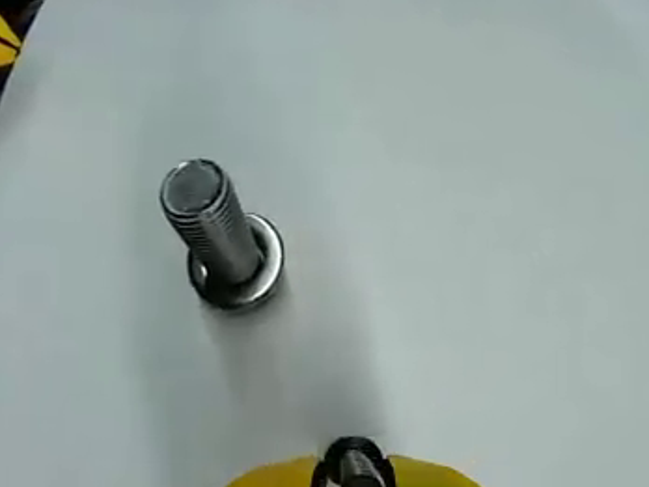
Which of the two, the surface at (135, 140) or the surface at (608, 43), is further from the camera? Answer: the surface at (608, 43)
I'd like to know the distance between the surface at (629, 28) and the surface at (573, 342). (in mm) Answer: 346 mm
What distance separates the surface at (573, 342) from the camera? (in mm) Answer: 139 mm
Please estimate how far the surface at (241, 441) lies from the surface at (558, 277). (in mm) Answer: 147 mm
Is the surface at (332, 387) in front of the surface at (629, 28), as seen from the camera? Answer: yes
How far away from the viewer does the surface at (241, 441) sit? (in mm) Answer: 126 mm
